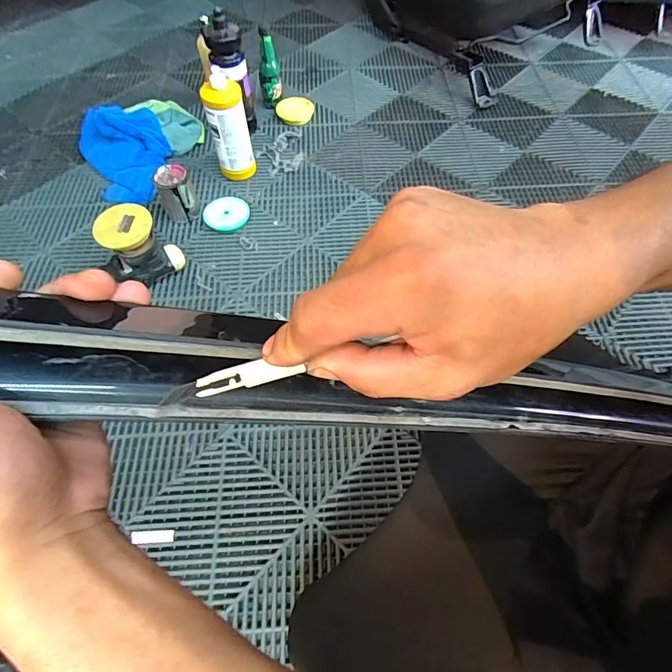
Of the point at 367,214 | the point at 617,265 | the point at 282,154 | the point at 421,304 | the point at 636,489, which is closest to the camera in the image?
the point at 421,304

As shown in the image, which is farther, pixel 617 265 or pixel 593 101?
pixel 593 101

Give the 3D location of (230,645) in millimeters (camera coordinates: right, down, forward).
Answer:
(-45, 133, 191)

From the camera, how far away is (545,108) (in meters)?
1.143

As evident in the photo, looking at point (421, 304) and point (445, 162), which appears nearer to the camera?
point (421, 304)

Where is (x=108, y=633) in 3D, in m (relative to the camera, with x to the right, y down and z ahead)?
(-0.087, 0.115, 0.173)

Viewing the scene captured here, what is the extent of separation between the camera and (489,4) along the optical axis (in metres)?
0.981

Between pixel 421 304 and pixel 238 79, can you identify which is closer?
pixel 421 304

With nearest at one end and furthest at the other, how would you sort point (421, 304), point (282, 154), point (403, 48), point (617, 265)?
point (421, 304), point (617, 265), point (282, 154), point (403, 48)

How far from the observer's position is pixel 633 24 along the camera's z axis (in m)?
1.265

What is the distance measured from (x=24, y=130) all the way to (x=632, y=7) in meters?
1.705

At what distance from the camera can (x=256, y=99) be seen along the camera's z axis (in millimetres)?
1176

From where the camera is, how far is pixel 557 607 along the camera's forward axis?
1.160 feet

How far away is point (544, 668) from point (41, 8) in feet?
6.649

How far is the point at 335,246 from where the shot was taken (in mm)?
935

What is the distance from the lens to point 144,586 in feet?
0.628

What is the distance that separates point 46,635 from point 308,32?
1590mm

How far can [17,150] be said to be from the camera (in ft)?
3.605

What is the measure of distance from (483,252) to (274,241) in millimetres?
831

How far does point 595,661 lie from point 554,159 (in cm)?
105.6

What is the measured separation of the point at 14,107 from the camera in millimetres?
1195

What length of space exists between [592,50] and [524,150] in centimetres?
49.7

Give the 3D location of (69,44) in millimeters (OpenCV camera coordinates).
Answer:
(-807, -890, 1342)
